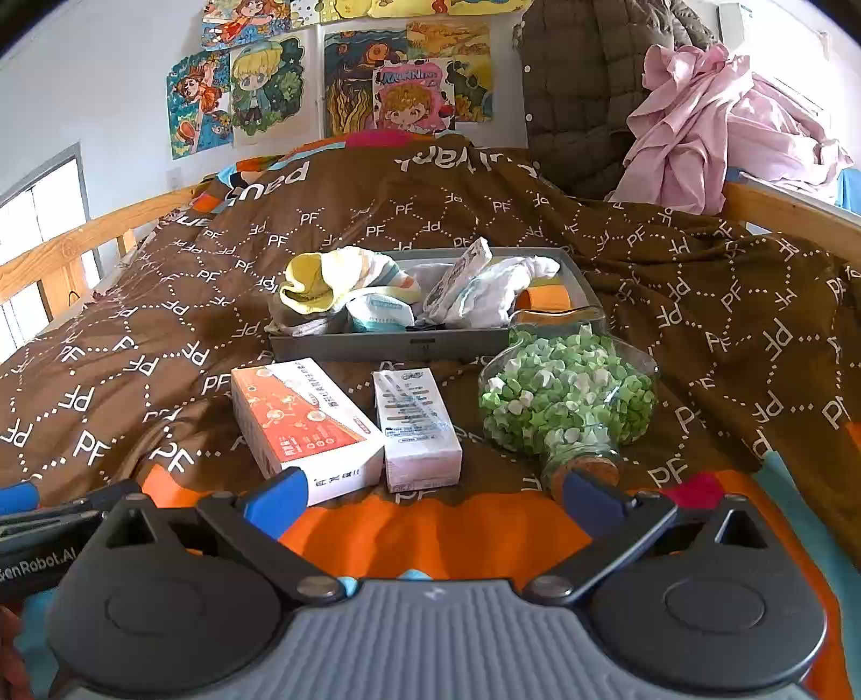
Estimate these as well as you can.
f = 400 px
How far should the jaws open to grab the small white box at <417, 423>, in cm? Leave out the unit. Answer: 5
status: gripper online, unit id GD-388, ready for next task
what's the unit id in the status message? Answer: GD-388
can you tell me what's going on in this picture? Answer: A black gripper with blue tips faces two boxes, a clear container of green pieces and a grey bin full of cloths and other items, all on a brown printed cover with colorful posters on the wall behind.
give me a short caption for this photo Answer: A gripper reaches toward boxes, a clear jar and a bin of cloths on a brown patterned cover.
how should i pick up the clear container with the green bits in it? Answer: gently, with a steady grip around its body
